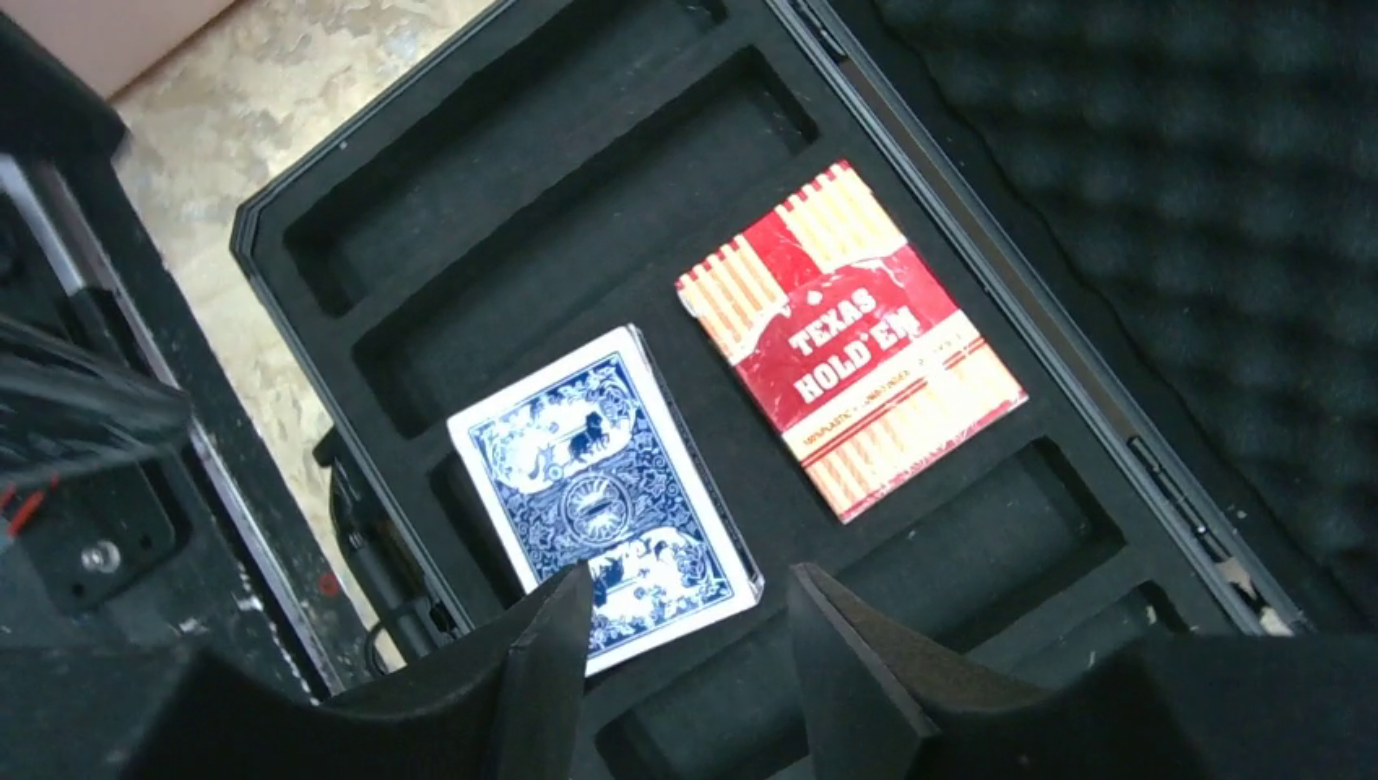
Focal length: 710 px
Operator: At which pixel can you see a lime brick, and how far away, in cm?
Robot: not found
Operator: Locate the blue deck with one point.
Robot: (602, 488)
Operator: Give a pixel on a red deck, and its distance along the optical axis in cm.
Robot: (849, 333), 21.3 cm
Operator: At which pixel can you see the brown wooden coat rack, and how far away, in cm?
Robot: not in frame
